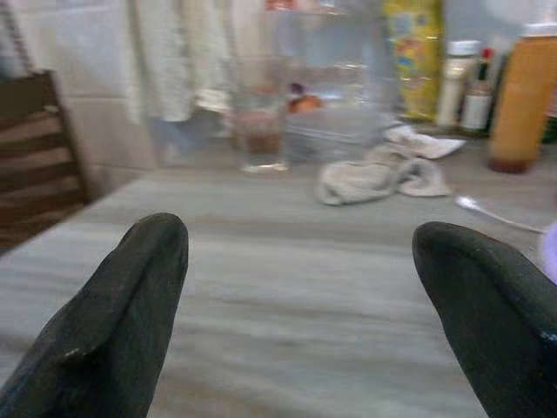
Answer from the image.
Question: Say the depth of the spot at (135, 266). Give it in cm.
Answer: Approximately 6.9 centimeters.

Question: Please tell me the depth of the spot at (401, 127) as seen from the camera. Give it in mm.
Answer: Approximately 560 millimeters.

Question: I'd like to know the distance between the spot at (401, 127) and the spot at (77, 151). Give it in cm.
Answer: Approximately 77.4 centimeters.

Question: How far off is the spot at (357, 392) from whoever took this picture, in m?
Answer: Approximately 0.189 meters.

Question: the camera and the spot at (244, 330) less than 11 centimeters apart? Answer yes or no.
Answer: No.

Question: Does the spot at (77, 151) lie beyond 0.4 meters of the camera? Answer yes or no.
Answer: Yes.

